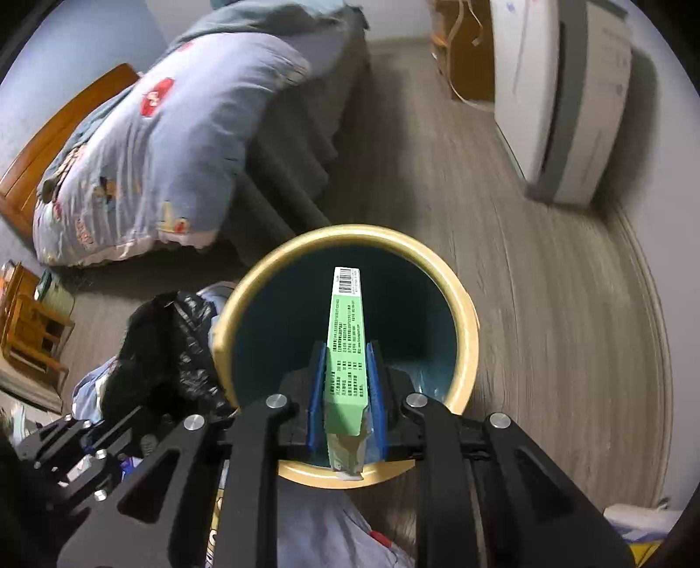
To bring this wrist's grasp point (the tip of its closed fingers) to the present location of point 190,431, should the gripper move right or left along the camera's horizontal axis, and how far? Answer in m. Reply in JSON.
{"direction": "left", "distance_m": 0.047}

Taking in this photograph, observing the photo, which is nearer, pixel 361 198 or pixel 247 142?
pixel 247 142

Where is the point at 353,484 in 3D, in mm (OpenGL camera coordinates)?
(5, -153, -167)

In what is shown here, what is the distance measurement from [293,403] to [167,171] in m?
0.29

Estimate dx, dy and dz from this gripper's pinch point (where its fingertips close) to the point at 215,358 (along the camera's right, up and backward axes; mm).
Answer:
(-137, -38, -121)

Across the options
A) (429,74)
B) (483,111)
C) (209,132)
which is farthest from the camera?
(429,74)

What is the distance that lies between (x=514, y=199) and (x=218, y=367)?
2.392 ft

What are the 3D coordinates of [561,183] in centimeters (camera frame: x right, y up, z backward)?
(54.5, 26.2, -48.0)

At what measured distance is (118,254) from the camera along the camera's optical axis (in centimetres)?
55.0

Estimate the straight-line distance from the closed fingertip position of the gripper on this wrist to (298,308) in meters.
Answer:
0.23

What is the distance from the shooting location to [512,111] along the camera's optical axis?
515mm

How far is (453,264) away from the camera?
0.54 meters

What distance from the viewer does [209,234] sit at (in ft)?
0.88

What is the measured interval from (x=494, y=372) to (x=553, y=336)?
15.0cm

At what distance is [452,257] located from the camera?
21.44 inches

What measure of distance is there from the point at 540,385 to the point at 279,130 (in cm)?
64.0

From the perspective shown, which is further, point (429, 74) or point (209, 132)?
point (429, 74)

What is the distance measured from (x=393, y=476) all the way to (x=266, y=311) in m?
0.23

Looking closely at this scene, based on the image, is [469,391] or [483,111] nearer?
[469,391]

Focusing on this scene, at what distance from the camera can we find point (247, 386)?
0.27 m

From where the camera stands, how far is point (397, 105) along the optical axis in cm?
95.6

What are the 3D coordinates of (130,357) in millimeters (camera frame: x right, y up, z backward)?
(-142, -47, -130)

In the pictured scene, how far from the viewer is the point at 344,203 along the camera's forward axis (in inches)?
27.62

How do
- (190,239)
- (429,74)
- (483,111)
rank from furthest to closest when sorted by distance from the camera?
(429,74) > (483,111) > (190,239)

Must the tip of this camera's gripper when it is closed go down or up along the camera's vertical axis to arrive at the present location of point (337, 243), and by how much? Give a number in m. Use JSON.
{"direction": "up", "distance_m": 0.085}

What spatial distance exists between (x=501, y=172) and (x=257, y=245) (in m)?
0.68

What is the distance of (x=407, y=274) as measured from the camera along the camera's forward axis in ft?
0.94
